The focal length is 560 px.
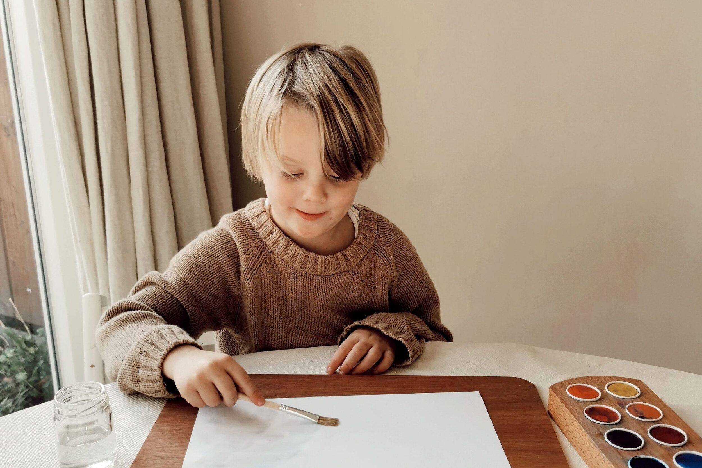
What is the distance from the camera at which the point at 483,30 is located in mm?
1362

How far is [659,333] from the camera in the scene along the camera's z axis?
1414 millimetres

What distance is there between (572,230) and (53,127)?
1.29m

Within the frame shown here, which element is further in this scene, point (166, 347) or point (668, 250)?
point (668, 250)

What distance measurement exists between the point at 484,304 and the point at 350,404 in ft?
3.19

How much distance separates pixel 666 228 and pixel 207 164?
115cm

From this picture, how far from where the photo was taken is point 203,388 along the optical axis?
0.64 metres

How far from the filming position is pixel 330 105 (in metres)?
0.76

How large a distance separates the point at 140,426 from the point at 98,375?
2.75 ft

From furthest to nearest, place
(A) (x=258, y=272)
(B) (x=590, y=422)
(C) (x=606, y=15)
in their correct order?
(C) (x=606, y=15)
(A) (x=258, y=272)
(B) (x=590, y=422)

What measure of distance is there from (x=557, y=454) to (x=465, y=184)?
0.98 m

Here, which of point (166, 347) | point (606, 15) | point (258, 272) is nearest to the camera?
point (166, 347)

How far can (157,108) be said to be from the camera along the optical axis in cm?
130

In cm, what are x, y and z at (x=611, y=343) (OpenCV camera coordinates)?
(68, 29, 146)

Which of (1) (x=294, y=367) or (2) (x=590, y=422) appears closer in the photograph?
(2) (x=590, y=422)

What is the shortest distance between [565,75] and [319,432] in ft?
3.56

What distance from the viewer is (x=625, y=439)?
57 cm

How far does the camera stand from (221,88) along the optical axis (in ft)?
5.00

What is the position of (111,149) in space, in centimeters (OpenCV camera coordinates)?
(-53, -19, 123)

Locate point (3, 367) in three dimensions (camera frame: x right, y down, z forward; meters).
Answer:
(-0.87, 0.33, 1.39)

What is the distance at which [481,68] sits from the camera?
1.39m

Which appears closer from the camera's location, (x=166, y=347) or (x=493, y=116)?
(x=166, y=347)

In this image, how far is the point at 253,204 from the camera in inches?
37.4
